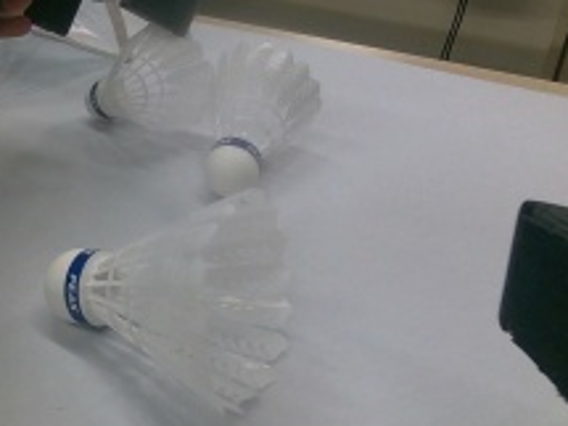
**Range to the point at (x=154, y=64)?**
It's roughly 297 mm from the lens.

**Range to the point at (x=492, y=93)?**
It's roughly 433 mm from the lens.

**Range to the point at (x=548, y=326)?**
It's roughly 94 mm from the lens.

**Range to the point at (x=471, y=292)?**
It's roughly 233 mm from the lens.

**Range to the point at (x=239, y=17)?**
It's roughly 1739 mm from the lens.

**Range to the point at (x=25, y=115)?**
It's roughly 347 mm from the lens.

